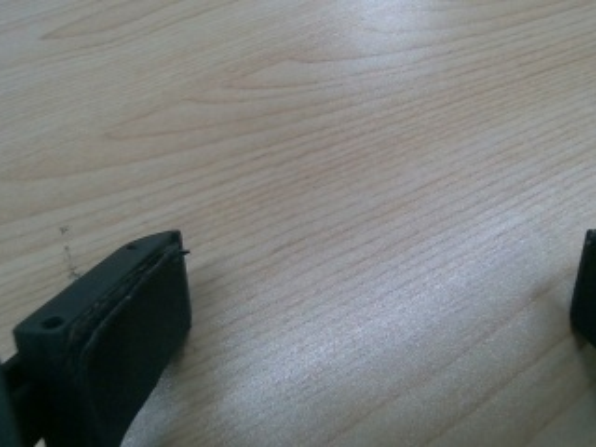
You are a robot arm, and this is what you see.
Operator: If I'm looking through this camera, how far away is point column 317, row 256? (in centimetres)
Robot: 10.4
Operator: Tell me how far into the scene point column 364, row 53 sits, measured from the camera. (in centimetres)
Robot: 13.5
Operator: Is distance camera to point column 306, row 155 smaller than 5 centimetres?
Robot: No.
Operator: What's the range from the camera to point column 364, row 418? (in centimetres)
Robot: 8.6
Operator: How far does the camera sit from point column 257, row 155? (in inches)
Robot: 4.7
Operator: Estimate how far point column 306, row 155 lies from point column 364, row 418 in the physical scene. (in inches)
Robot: 2.8
